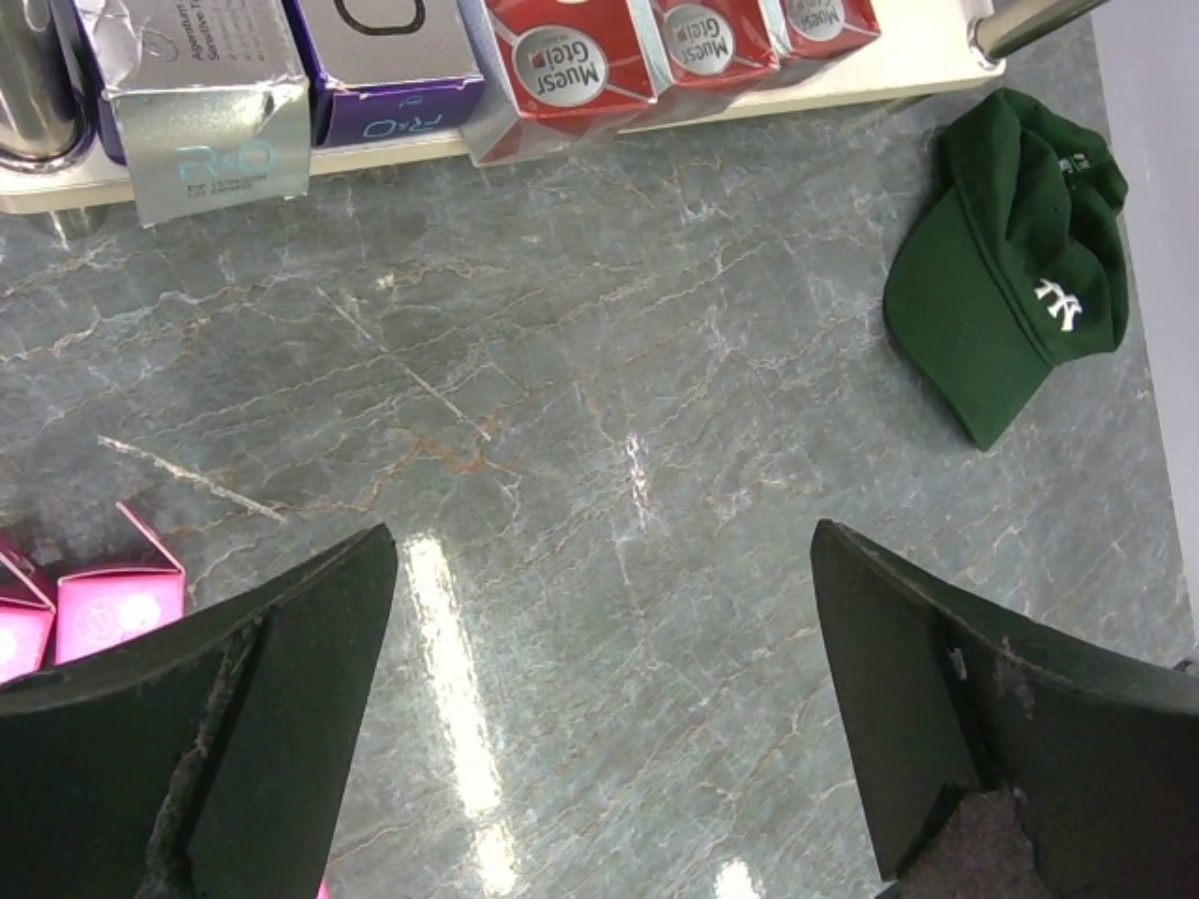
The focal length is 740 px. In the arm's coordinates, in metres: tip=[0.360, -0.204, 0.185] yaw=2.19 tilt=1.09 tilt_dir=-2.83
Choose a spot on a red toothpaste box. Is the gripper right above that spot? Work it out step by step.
Red toothpaste box: at (572, 70)
Where the gripper would land: (395, 546)
Offset right in the image ≈ 0.026 m
Offset up in the image ≈ 0.152 m
Image right, in the arm's axes = (cos(yaw), sin(yaw)) = (cos(2.19), sin(2.19)) = (-0.580, 0.814)
Image up, in the arm's axes = (-sin(yaw), cos(yaw)) = (-0.814, -0.580)
Move = offset right × image right + offset up × image up = 0.026 × (-0.580, 0.814) + 0.152 × (-0.814, -0.580) = (-0.139, -0.067) m
Goal = tip + move = (0.360, -0.204) + (-0.139, -0.067) = (0.221, -0.271) m
Length of the move = √((-0.139)² + (-0.067)²) = 0.154 m
Lined up (within 0.02 m)? 0.154 ≥ 0.02, so no
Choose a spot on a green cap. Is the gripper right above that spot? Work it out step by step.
Green cap: at (1008, 281)
Where the gripper would land: (395, 546)
Offset right in the image ≈ 0.354 m
Offset up in the image ≈ 0.157 m
Image right, in the arm's axes = (cos(yaw), sin(yaw)) = (cos(2.19), sin(2.19)) = (-0.580, 0.814)
Image up, in the arm's axes = (-sin(yaw), cos(yaw)) = (-0.814, -0.580)
Move = offset right × image right + offset up × image up = 0.354 × (-0.580, 0.814) + 0.157 × (-0.814, -0.580) = (-0.333, 0.197) m
Goal = tip + move = (0.360, -0.204) + (-0.333, 0.197) = (0.027, -0.007) m
Length of the move = √((-0.333)² + 0.197²) = 0.387 m
Lined up (within 0.02 m)? 0.387 ≥ 0.02, so no
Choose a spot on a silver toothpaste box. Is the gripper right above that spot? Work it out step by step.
Silver toothpaste box: at (201, 79)
Where the gripper would land: (395, 546)
Offset right in the image ≈ -0.077 m
Offset up in the image ≈ 0.114 m
Image right, in the arm's axes = (cos(yaw), sin(yaw)) = (cos(2.19), sin(2.19)) = (-0.580, 0.814)
Image up, in the arm's axes = (-sin(yaw), cos(yaw)) = (-0.814, -0.580)
Move = offset right × image right + offset up × image up = -0.077 × (-0.580, 0.814) + 0.114 × (-0.814, -0.580) = (-0.048, -0.129) m
Goal = tip + move = (0.360, -0.204) + (-0.048, -0.129) = (0.312, -0.333) m
Length of the move = √((-0.048)² + (-0.129)²) = 0.138 m
Lined up (within 0.02 m)? 0.138 ≥ 0.02, so no
